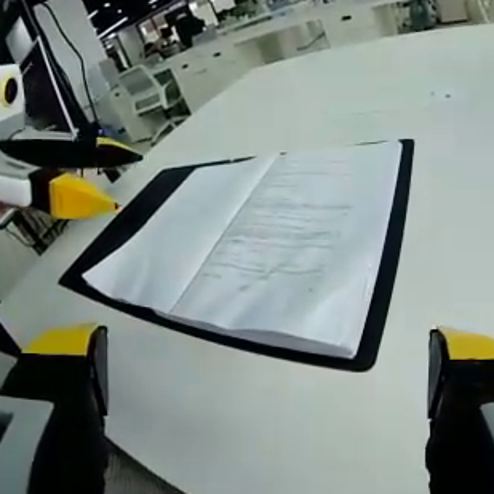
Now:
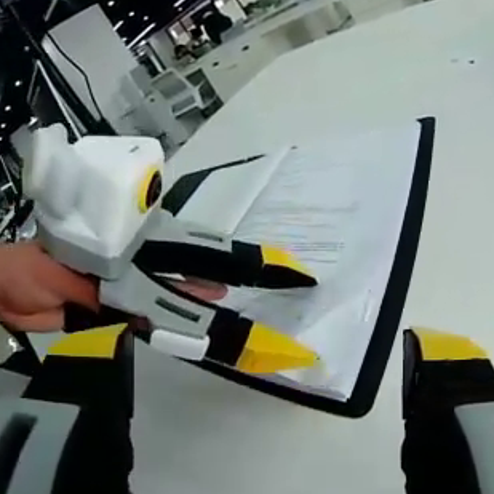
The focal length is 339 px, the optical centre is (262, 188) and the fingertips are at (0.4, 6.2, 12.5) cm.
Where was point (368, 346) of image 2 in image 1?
[367, 317]
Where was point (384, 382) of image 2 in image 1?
[382, 347]
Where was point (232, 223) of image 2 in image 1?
[229, 213]
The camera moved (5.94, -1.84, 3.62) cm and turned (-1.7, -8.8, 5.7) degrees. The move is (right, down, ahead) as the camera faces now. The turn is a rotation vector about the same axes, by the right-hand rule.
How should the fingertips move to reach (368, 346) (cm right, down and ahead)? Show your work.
Match in image 1: (367, 317)
Lens distortion: noticeable, but triangulation still works here
With the camera's turn undone = (367, 317) rotated by (1.7, 8.8, -5.7) degrees = (439, 299)
Shift in x = 439 - 368 = 71 px
Pixels from centre = 439 - 262 = 177 px
Depth = (focal length * move right - pixels from centre * move ahead) / shift = (339 * 5.94 - 177 * 3.62) / 71 = (2013.66 - 640.74) / 71 = 1372.92 / 71 = 19.3 cm
Right of the camera ~ 6.8 cm
Down from the camera ~ 10.1 cm
Offset = (right, down, depth) - fingertips = (6.8, 10.1, 19.3) - (0.4, 6.2, 12.5) = (6.4, 3.9, 6.8) cm
Would the fingertips close on that exact spot? no
